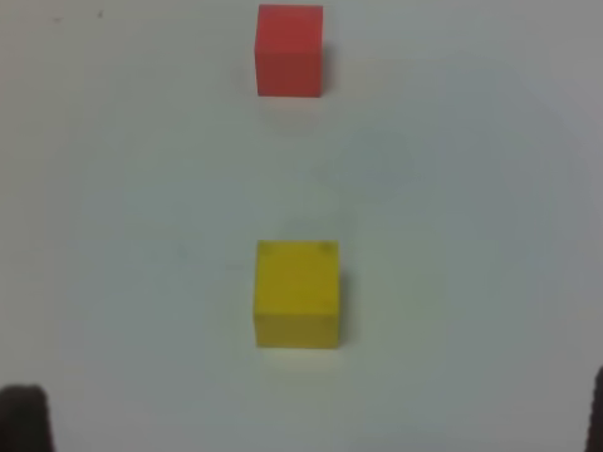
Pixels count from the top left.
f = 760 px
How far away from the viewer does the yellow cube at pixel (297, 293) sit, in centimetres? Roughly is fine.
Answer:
about 35 cm
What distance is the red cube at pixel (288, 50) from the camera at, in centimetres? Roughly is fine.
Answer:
about 45 cm
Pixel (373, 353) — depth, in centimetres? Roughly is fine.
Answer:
about 38 cm
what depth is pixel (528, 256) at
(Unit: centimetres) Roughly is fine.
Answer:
about 41 cm
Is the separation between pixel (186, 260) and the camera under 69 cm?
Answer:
yes
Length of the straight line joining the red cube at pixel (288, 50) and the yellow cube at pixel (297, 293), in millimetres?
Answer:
about 162 mm
